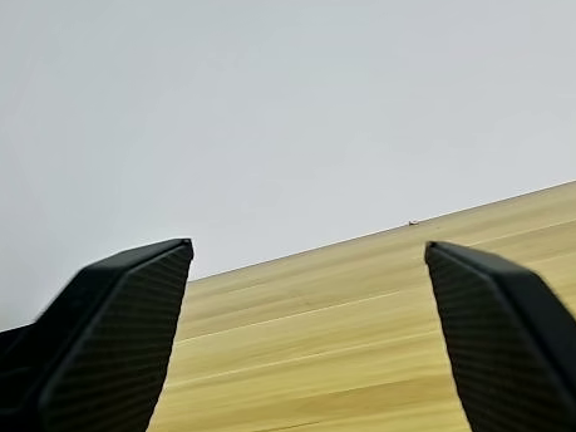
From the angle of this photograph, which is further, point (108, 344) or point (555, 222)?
point (555, 222)

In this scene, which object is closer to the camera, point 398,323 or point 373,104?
point 398,323

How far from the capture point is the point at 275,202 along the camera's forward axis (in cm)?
81.8

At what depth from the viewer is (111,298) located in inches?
2.58

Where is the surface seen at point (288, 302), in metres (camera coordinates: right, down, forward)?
(0.000, 0.128, 0.565)

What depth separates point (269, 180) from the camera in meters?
0.811

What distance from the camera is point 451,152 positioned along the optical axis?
741mm

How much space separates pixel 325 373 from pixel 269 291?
0.294 m

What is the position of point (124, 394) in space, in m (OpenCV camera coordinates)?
(-0.029, 0.032, 0.069)

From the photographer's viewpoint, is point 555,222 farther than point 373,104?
No

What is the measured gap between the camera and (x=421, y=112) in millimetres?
736

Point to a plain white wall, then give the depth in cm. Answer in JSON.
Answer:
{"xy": [262, 13], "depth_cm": 74.8}

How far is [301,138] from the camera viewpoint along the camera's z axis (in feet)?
2.563

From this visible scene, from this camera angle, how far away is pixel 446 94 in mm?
723

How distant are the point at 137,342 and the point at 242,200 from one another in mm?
760

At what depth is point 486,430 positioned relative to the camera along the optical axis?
2.84 inches

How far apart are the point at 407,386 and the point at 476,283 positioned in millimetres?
263

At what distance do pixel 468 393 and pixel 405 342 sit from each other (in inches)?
11.93
